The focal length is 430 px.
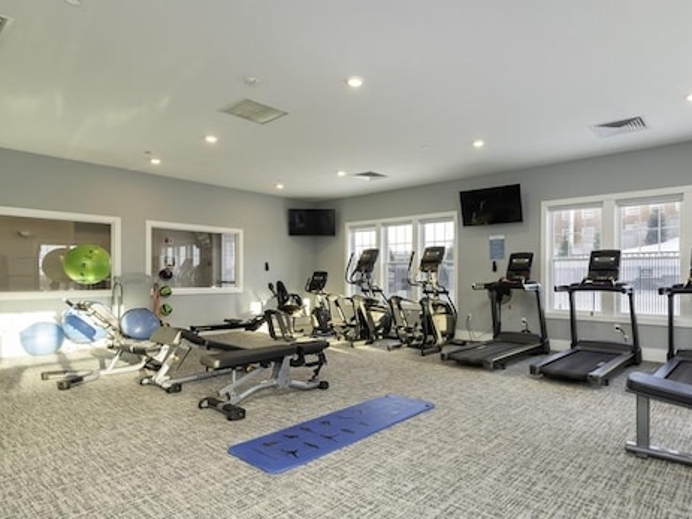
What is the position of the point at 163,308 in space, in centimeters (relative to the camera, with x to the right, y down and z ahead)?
(-322, 90, 811)

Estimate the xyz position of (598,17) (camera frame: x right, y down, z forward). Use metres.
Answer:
(1.71, -1.64, 2.83)

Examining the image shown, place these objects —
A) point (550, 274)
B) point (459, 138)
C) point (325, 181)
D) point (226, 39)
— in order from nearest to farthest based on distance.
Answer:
1. point (226, 39)
2. point (459, 138)
3. point (550, 274)
4. point (325, 181)

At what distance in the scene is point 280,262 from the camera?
9919 millimetres

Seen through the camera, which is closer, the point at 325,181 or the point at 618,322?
the point at 618,322

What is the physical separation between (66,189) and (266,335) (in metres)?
4.00

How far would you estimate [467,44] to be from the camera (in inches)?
129

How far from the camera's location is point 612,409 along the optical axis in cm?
363

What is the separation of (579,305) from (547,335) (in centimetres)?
66

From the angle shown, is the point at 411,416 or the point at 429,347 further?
the point at 429,347

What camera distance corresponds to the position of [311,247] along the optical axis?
413 inches

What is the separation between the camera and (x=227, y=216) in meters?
9.10

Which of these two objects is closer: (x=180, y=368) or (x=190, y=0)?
(x=190, y=0)

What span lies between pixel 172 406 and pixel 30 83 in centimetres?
323

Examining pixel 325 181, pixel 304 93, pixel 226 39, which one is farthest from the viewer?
pixel 325 181

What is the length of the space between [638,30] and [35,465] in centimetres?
501

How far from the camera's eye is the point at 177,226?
27.5 ft

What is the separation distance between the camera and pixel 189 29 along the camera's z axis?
328 centimetres

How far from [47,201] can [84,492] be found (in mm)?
5810

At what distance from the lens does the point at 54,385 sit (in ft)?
16.5

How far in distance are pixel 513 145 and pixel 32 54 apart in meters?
5.16

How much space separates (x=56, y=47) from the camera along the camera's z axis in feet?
11.9

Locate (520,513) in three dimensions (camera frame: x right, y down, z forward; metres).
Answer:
(0.89, 1.30, 2.09)
